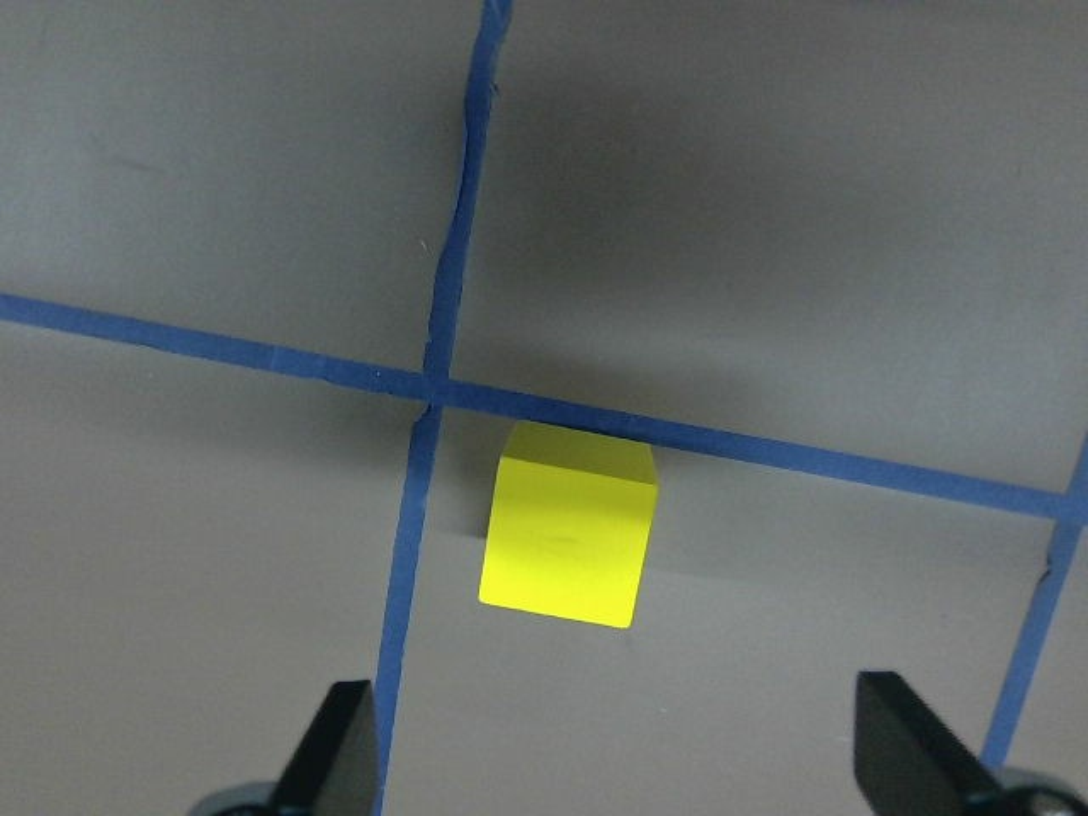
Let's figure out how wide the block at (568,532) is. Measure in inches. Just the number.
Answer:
1.9
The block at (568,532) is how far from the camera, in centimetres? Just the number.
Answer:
23.8
